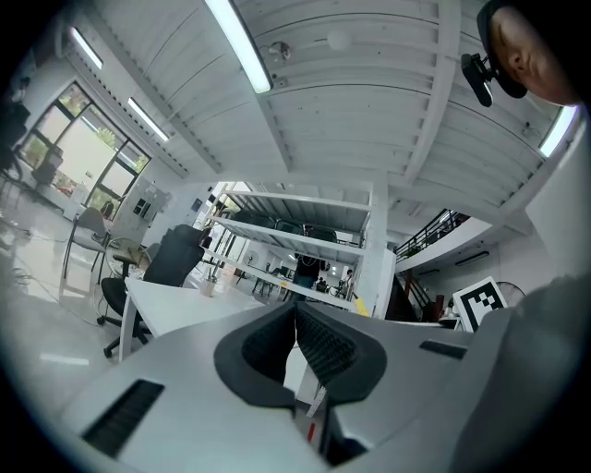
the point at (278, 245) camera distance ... 77.8 inches.
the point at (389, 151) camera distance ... 62.7 inches.
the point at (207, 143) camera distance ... 98.9 inches.
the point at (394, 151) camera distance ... 61.7 inches.
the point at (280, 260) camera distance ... 299.8 inches.
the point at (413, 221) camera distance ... 261.8 inches.
